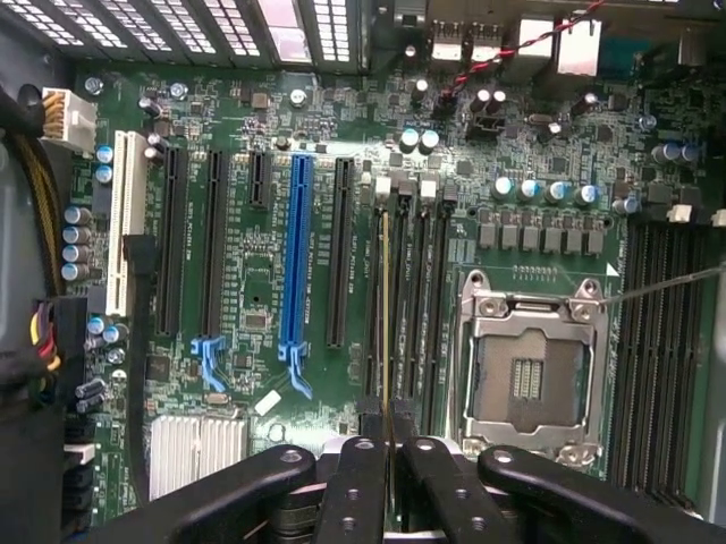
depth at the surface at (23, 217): 0.20 m.
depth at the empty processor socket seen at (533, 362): 0.22 m.
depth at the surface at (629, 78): 0.22 m.
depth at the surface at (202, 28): 0.18 m.
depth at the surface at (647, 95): 0.22 m.
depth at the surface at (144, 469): 0.22 m.
